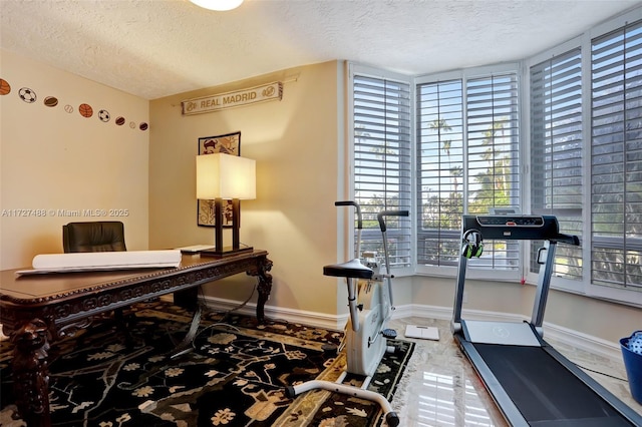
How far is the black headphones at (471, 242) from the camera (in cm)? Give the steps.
Edge pixels: (471, 229), (471, 258)
Physical size: about 21.9 cm
Apparent size = 258 - 229 = 29 px
Focal length: about 310 px
Distance = focal length * physical size / apparent size = 310 * 21.9 / 29 = 234.1 cm
